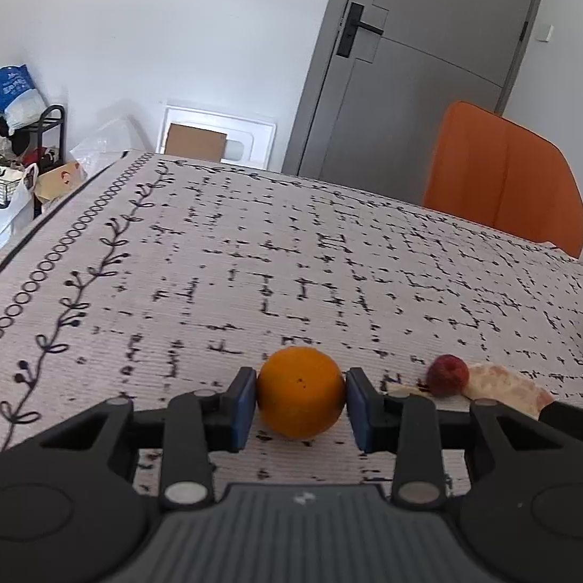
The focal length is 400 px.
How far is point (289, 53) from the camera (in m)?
1.399
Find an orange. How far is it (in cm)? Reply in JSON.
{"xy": [301, 392], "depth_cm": 13.2}
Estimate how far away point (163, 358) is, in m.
0.183
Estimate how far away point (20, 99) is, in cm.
117.9
